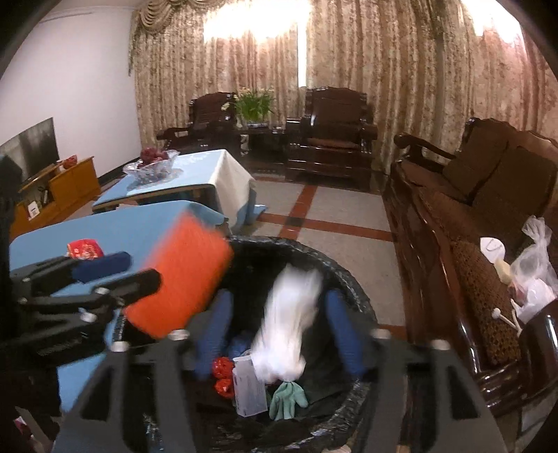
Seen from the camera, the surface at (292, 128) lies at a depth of 6.0 feet.
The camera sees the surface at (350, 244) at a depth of 4.0 feet.
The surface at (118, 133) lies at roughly 8.7 feet from the camera.
